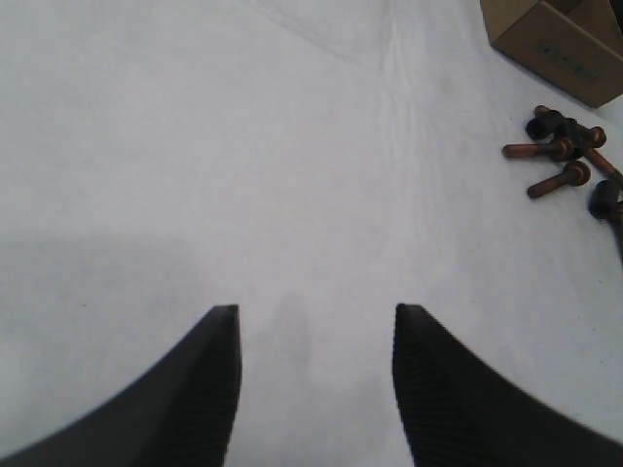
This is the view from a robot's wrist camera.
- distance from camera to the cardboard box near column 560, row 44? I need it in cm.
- Approx. 43.3 cm
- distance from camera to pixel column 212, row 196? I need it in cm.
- Approx. 22.1 cm
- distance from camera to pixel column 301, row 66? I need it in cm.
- Approx. 29.2 cm
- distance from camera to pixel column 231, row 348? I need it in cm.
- Approx. 10.5 cm
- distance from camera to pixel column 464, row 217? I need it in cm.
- Approx. 31.1 cm
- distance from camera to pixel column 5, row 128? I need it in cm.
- Approx. 18.6 cm
